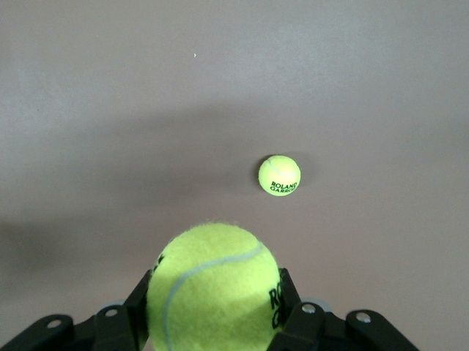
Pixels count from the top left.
Operator: 3.5 centimeters wide hole, the bright yellow-green tennis ball at column 279, row 172 pass or not
Robot: No.
